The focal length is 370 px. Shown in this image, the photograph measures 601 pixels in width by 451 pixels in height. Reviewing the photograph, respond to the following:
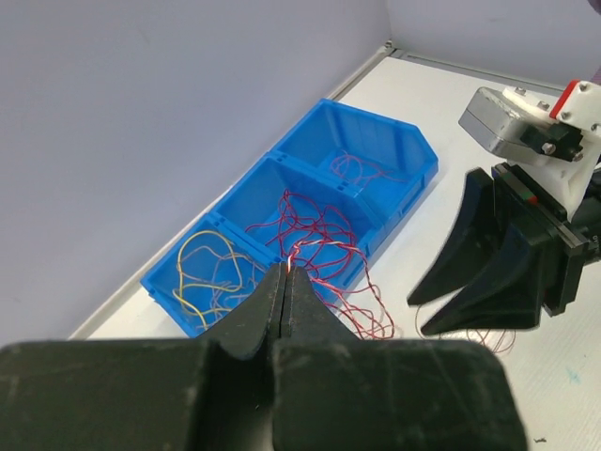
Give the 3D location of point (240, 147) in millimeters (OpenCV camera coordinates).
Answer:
(-132, -177, 777)

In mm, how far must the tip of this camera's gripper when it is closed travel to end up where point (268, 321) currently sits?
63

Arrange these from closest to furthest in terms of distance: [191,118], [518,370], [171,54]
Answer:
[518,370] → [171,54] → [191,118]

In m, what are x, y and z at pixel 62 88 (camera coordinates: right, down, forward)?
(-0.339, -0.200, 0.511)

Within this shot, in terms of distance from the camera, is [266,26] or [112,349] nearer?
[112,349]

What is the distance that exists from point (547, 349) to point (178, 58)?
68.2 centimetres

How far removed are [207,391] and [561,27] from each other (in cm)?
84.7

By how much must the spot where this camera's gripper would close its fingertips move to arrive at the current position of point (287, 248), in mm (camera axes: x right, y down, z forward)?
(-21, 15, 499)

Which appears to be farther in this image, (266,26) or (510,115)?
(266,26)

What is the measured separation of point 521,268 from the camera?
0.214 metres

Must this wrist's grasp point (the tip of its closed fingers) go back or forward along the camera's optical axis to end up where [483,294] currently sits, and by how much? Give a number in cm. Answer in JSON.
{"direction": "forward", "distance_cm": 8.8}

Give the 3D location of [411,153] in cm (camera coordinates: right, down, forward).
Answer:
(18.1, -12.9, 61.3)

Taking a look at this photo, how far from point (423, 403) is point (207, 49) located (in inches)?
27.54

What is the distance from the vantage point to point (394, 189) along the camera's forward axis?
0.655 m

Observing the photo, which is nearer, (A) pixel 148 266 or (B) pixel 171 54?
(B) pixel 171 54

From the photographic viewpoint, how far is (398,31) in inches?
35.22

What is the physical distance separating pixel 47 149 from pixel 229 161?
0.327 m

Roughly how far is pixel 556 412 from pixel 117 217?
0.710m

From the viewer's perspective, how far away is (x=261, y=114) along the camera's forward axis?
0.771 metres

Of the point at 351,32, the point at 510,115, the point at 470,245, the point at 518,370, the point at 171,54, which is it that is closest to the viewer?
the point at 510,115

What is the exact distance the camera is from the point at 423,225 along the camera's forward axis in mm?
599

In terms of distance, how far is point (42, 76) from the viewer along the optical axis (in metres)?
0.490

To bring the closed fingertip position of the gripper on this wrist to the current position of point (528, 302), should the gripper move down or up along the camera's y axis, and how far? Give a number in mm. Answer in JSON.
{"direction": "down", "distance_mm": 29}

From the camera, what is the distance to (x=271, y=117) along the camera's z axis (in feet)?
2.609

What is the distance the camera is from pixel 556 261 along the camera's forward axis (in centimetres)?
20.8

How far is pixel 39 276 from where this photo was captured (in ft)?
2.020

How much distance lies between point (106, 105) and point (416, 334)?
57.2 cm
